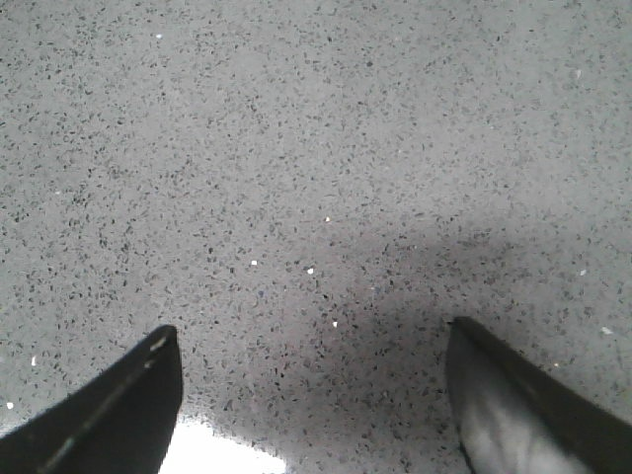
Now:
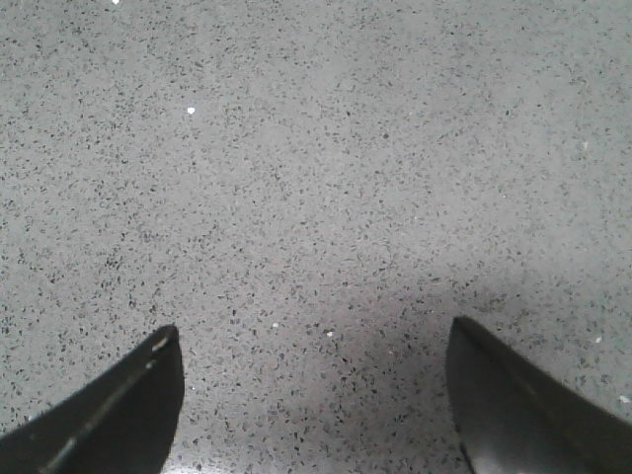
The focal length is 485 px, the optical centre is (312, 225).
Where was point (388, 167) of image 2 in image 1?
[372, 97]
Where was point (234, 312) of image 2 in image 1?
[211, 250]
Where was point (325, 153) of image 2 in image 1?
[304, 82]
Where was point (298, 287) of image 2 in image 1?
[277, 224]
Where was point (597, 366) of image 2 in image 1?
[581, 299]
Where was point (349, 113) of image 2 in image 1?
[330, 38]
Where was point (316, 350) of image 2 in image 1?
[296, 287]
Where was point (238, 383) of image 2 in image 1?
[216, 321]
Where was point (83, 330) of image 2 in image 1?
[52, 270]
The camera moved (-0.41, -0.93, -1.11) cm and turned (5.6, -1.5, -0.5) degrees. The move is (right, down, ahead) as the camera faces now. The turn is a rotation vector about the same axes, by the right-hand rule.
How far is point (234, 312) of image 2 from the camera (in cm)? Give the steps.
In image 1: (211, 250)
Lens distortion: small
Corrected for the turn = (211, 250) rotated by (-5.6, 1.5, 0.5) degrees = (223, 297)
Parallax in y = 297 - 312 = -15 px
Pixels from centre = 297 - 225 = 72 px
Depth = (focal length * move down - pixels from centre * move ahead) / parallax = (485 * (-0.93) - 72 * (-1.11)) / (-15) = (-451.05 - (-79.92)) / (-15) = -371.13 / (-15) = 24.7 cm
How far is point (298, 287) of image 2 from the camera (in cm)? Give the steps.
In image 1: (277, 224)
Lens distortion: small
Corrected for the turn = (277, 224) rotated by (-5.6, 1.5, 0.5) degrees = (289, 271)
Parallax in y = 271 - 287 = -16 px
Pixels from centre = 271 - 225 = 46 px
Depth = (focal length * move down - pixels from centre * move ahead) / parallax = (485 * (-0.93) - 46 * (-1.11)) / (-16) = (-451.05 - (-51.06)) / (-16) = -399.99 / (-16) = 25.0 cm
